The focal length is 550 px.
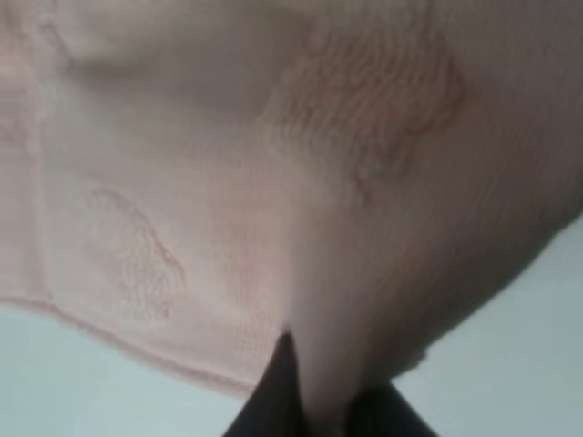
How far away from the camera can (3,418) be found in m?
0.20

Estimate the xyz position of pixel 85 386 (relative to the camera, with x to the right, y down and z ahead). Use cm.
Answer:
(-7.0, 5.4, 18.4)

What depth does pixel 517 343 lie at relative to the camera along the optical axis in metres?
0.14

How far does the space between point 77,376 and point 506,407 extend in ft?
0.43

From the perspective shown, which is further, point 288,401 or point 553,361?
point 553,361

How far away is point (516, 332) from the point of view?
14.3cm

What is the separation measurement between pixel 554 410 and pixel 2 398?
17.6 cm

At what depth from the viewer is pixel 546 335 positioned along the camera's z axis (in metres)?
0.14

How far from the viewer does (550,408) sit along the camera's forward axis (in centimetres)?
14.9

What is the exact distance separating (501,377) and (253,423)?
0.293ft

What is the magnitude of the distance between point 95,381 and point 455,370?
0.11 meters

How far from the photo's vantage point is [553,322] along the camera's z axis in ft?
0.46

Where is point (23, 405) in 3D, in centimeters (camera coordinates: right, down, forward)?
(-9.4, 6.3, 19.2)

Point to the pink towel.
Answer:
[228, 182]

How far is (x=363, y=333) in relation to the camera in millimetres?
103

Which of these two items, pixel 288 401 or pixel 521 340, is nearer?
pixel 288 401

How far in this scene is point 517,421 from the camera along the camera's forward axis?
0.15 metres
